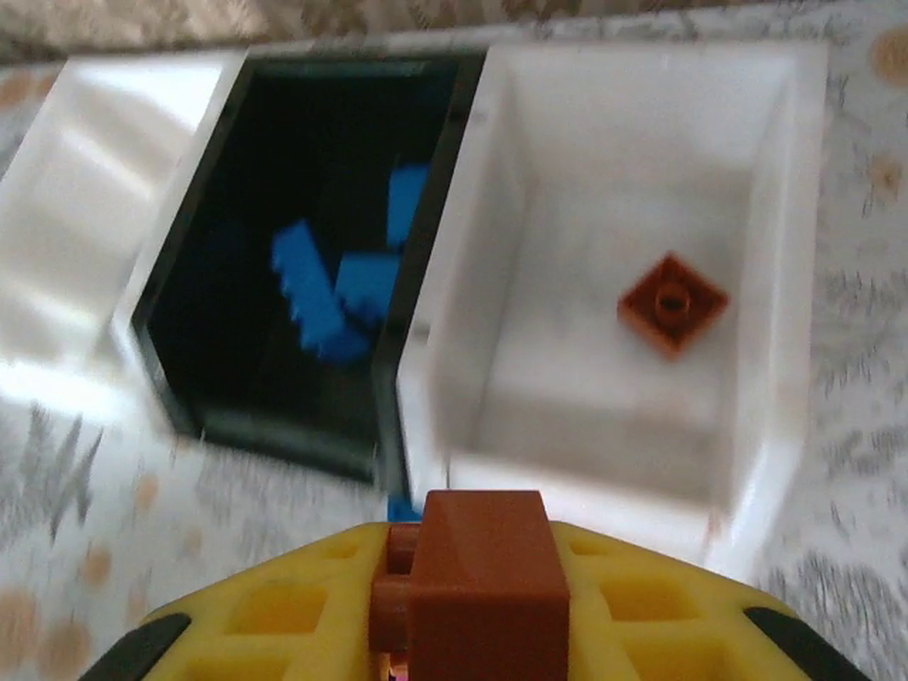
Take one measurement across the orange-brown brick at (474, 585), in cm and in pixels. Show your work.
Physical span ~ 2.5 cm
Opposite edges: (373, 585), (568, 585)
Apparent span = 568 - 373 = 195 px
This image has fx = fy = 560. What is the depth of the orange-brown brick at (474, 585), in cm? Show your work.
Depth = focal length * physical span / apparent span = 560 * 2.5 / 195 = 7.2 cm
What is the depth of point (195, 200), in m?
0.237
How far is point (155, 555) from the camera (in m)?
0.274
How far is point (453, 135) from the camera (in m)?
0.213
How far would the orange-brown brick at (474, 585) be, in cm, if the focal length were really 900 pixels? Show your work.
Depth = focal length * physical span / apparent span = 900 * 2.5 / 195 = 11.5 cm
